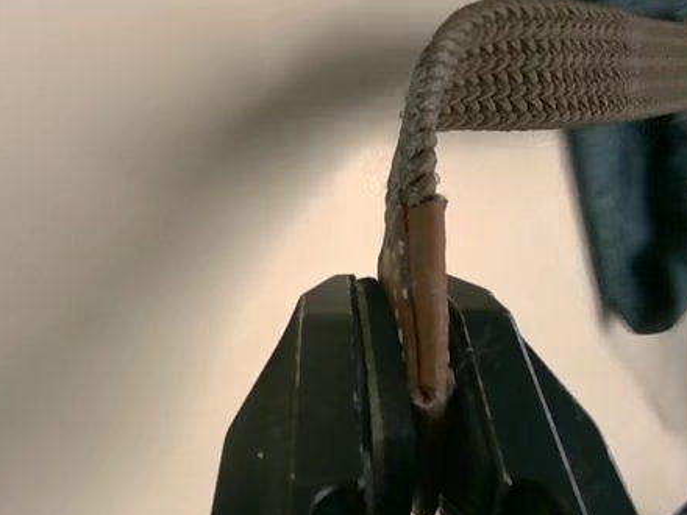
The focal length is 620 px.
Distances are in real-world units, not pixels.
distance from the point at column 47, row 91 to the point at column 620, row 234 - 21.8 cm
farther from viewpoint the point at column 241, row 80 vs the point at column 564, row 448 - The point at column 241, row 80
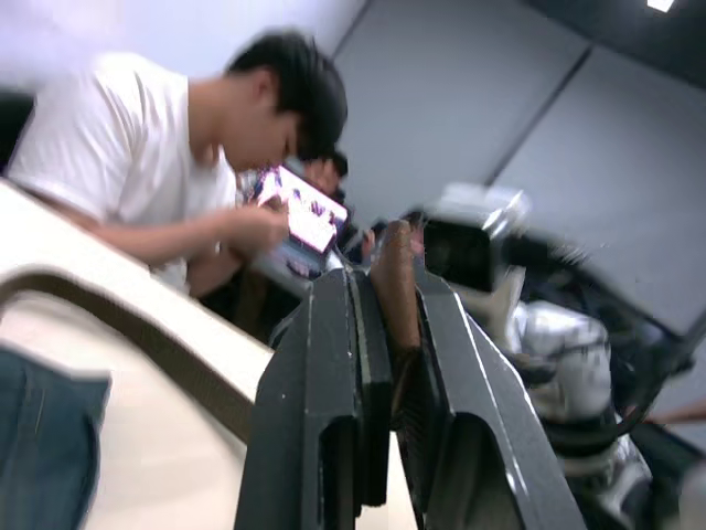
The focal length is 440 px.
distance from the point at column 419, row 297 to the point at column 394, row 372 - 1.3 cm
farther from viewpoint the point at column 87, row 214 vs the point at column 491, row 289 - The point at column 87, row 214
